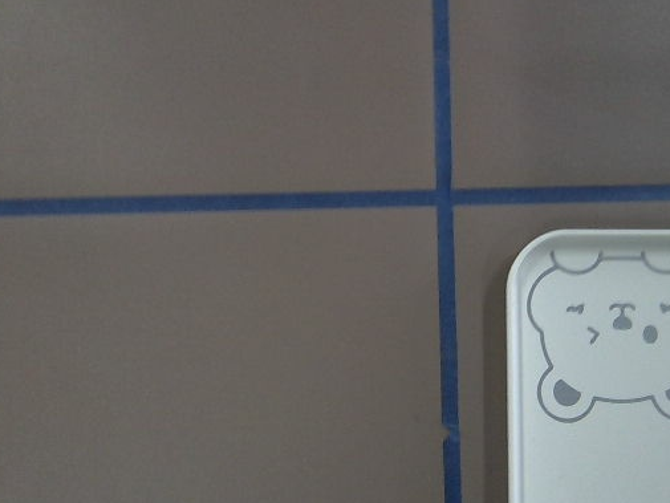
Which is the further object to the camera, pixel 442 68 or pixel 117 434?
pixel 442 68

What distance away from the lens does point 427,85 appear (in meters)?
0.379

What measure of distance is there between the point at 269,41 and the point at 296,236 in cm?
12.1

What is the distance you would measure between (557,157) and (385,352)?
16.0cm

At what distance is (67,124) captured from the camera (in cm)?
37.6

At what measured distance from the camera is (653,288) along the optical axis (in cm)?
35.8

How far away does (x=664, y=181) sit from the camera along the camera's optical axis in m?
0.373

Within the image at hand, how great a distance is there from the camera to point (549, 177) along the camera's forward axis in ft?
1.224

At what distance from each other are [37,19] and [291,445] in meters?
0.296

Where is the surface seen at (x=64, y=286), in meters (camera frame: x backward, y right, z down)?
(-0.364, -0.156, 0.020)

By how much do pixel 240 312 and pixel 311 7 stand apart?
192mm

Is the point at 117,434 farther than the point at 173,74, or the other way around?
the point at 173,74

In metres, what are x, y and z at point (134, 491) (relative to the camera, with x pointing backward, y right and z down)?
(-0.349, -0.113, 0.135)

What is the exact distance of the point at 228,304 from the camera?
36.3 cm

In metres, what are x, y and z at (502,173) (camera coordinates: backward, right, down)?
(-0.373, 0.102, -0.048)

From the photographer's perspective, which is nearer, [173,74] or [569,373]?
[569,373]

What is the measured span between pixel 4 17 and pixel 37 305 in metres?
0.175

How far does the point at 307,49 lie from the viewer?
0.382 meters

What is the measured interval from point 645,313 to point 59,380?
1.124 feet

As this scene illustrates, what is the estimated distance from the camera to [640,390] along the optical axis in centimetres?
35.2

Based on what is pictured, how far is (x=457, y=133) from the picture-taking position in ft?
1.234
